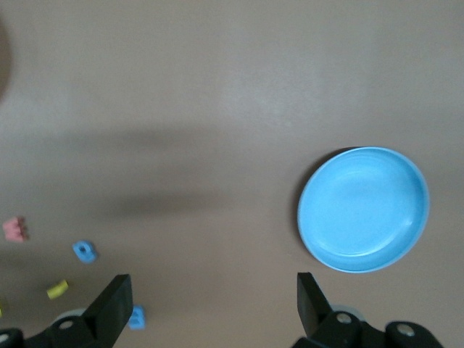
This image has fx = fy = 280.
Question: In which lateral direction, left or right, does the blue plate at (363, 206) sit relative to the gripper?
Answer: Right.

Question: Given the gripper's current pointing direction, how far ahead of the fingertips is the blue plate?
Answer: 26.9 cm.

